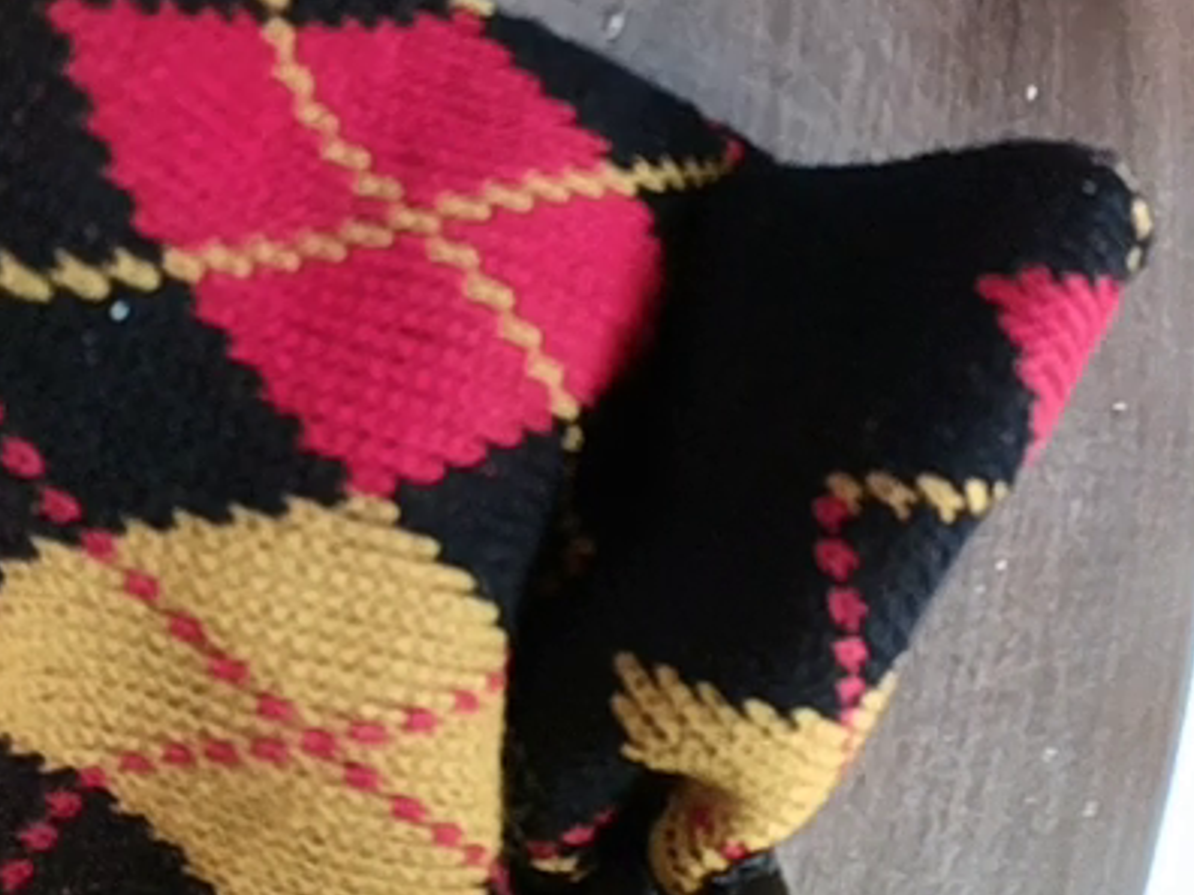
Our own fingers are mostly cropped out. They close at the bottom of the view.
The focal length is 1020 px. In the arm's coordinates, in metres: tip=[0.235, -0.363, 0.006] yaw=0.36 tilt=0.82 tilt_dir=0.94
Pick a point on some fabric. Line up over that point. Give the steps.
Fabric: pixel (296, 447)
Spot straight below the gripper: (646, 839)
Error right in the image ~ -0.039 m
Error up in the image ~ 0.046 m
Image right, in the arm's axes = (cos(yaw), sin(yaw)) = (cos(0.36), sin(0.36)) = (0.936, 0.352)
Image up, in the arm's axes = (-sin(yaw), cos(yaw)) = (-0.352, 0.936)
Move = error right * image right + error up * image up = -0.039 * (0.936, 0.352) + 0.046 * (-0.352, 0.936) = (-0.053, 0.029) m
Target = tip + move = (0.235, -0.363) + (-0.053, 0.029) = (0.182, -0.334) m
Length of the move = sqrt((-0.053)**2 + 0.029**2) = 0.060 m
Lined up already (within 0.02 m)? 0.060 >= 0.02, so no
